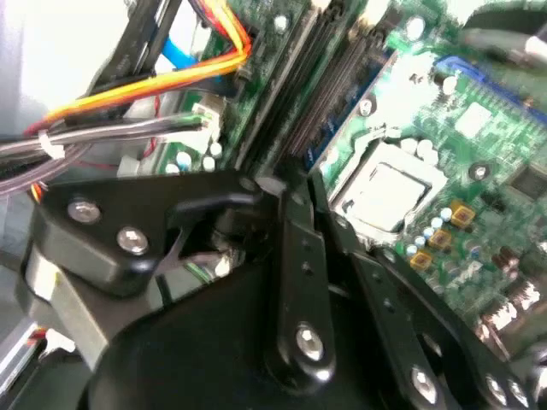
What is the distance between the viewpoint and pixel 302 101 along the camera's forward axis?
164 mm

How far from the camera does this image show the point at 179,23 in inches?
6.32

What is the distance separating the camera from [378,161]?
17.7cm

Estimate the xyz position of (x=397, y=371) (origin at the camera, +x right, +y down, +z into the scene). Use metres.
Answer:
(0.025, 0.034, 0.068)

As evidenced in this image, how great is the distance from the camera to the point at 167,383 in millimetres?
54

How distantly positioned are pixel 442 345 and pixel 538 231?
157 mm

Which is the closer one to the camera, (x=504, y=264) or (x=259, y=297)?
(x=259, y=297)

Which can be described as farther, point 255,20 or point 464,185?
point 464,185

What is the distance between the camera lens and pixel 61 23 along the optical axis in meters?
0.169

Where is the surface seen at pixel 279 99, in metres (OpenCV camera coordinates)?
(0.004, -0.048, 0.160)

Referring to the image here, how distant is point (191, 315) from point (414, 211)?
0.158m

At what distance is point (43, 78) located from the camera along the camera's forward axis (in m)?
0.182

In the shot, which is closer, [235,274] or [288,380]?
[288,380]

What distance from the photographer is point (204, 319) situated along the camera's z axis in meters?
0.068

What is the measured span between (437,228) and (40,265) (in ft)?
0.628

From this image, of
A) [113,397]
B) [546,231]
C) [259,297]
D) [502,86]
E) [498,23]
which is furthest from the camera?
[546,231]

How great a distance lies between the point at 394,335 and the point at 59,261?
77mm

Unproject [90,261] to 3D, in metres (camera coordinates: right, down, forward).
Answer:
(-0.038, 0.013, 0.071)

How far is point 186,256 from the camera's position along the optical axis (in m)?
0.114

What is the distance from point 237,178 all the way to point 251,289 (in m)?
0.047

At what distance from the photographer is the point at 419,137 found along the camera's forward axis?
0.573 feet

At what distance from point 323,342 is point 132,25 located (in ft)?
0.333

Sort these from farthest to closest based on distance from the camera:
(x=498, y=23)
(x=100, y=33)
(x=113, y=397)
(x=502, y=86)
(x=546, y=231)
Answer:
(x=546, y=231), (x=100, y=33), (x=502, y=86), (x=498, y=23), (x=113, y=397)
